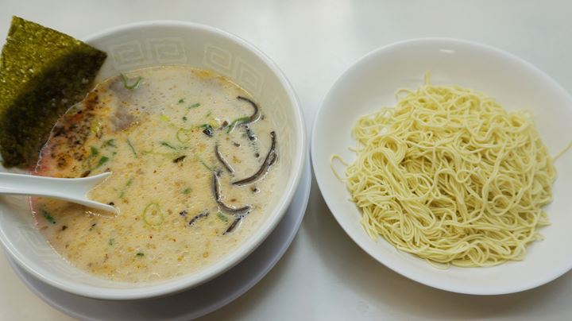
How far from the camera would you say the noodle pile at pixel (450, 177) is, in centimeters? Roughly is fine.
~42 centimeters
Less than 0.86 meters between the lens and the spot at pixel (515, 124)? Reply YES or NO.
YES
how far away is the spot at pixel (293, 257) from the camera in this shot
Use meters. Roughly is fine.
~0.40 meters
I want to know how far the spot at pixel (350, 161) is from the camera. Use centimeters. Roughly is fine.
~44 centimeters
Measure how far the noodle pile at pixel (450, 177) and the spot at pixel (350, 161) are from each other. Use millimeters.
~69 millimeters
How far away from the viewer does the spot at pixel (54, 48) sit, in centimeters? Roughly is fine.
~40 centimeters
